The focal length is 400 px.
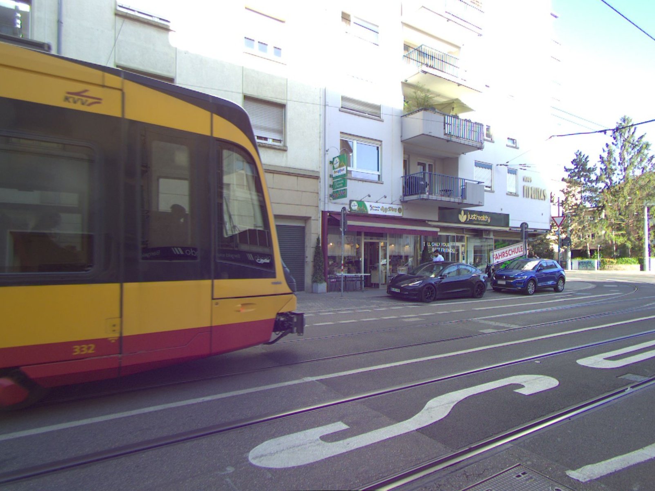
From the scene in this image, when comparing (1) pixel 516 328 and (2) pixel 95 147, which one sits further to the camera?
(1) pixel 516 328

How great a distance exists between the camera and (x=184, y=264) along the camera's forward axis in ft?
14.2

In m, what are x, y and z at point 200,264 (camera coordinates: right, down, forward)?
(-1.39, 0.21, 4.46)

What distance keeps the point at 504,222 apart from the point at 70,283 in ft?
78.0

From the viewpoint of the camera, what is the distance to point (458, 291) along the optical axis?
1559cm

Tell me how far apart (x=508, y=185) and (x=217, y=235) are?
75.3 feet

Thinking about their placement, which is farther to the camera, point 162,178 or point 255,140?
point 255,140

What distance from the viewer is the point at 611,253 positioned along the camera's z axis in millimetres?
55504

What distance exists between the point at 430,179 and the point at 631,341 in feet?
52.7

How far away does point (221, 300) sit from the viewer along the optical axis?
4.61m

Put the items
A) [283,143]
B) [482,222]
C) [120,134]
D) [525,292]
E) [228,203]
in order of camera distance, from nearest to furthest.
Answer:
1. [120,134]
2. [228,203]
3. [283,143]
4. [525,292]
5. [482,222]

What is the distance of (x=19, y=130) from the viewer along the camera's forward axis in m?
3.61

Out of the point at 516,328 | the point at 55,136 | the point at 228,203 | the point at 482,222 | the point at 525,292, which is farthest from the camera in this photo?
the point at 482,222

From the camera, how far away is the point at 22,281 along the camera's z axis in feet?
11.9

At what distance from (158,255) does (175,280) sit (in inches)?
12.0

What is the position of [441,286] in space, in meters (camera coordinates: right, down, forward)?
(4.25, 1.46, 14.99)

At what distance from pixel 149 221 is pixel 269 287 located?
158 cm

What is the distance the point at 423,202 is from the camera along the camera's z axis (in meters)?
19.9

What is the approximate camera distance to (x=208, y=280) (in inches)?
177

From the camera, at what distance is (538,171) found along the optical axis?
2554 centimetres

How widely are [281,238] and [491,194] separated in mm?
20556

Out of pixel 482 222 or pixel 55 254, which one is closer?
pixel 55 254

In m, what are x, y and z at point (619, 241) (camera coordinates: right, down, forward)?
(42.05, -0.51, 57.12)
